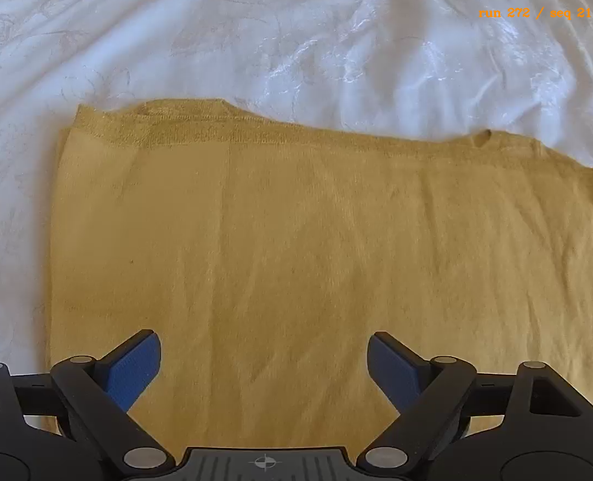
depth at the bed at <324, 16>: 30.6 cm.
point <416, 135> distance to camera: 26.5 cm.
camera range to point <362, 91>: 27.4 cm.
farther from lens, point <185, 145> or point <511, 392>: Point <185, 145>.
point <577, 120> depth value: 31.7 cm.
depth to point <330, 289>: 21.4 cm.
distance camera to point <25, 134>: 22.4 cm.
